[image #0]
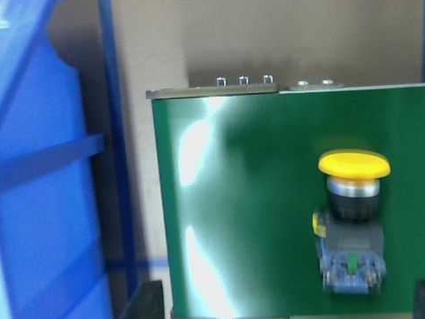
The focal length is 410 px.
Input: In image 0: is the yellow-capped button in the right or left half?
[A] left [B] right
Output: B
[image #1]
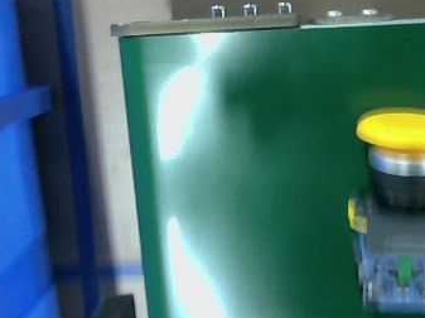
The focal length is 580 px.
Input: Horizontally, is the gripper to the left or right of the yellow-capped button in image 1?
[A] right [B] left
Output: B
